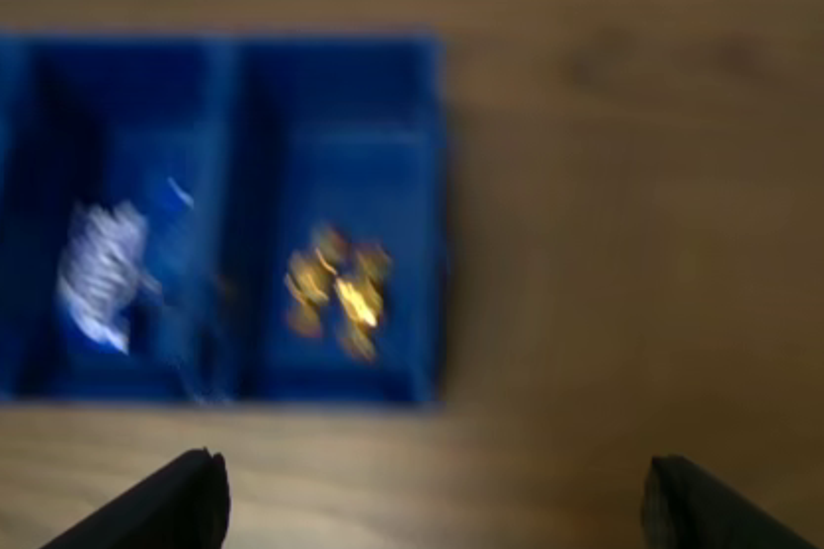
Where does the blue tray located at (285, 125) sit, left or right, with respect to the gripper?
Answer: left
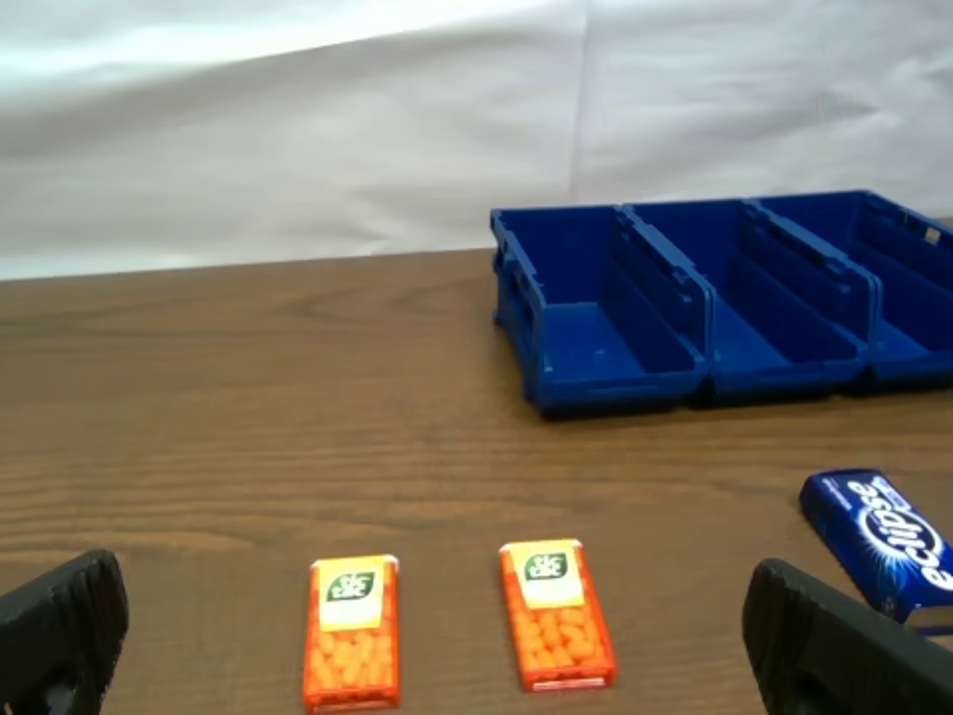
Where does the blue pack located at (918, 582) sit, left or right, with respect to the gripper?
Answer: right
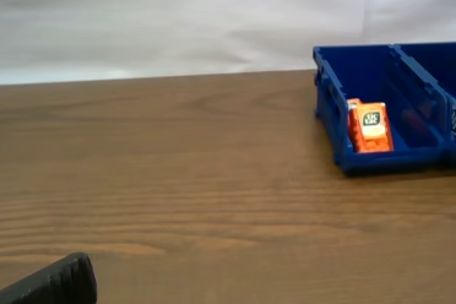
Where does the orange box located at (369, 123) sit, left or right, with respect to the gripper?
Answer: right
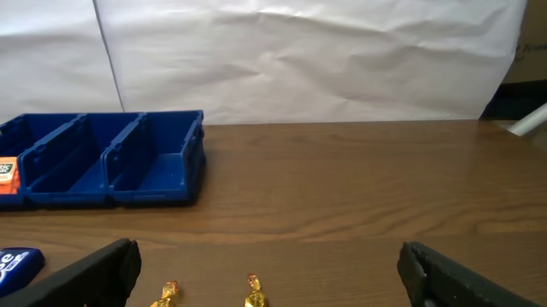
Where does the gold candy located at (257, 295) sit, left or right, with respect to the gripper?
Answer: left
